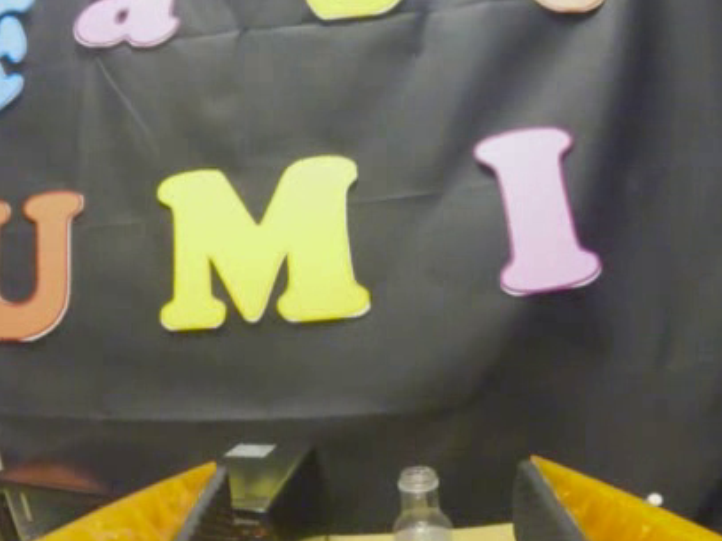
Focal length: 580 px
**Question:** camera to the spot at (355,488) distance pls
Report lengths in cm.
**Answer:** 86.1 centimetres.

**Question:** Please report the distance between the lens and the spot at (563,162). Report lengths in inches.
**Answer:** 35.3 inches.

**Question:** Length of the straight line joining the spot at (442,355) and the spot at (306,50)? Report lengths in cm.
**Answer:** 65.4 centimetres.

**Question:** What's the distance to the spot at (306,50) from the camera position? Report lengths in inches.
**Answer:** 37.9 inches.

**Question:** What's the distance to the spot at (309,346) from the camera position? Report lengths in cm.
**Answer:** 89.8 centimetres.

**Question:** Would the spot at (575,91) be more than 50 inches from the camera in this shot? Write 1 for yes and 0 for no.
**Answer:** 0

